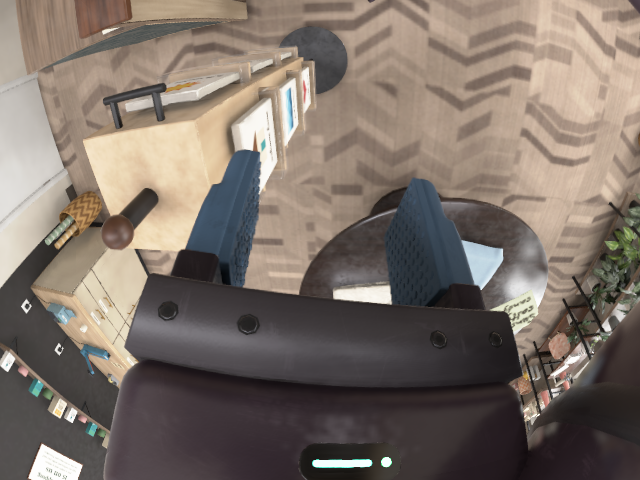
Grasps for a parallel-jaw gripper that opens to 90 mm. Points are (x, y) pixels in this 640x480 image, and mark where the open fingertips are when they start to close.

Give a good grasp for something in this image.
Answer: [[102, 199], [152, 241]]

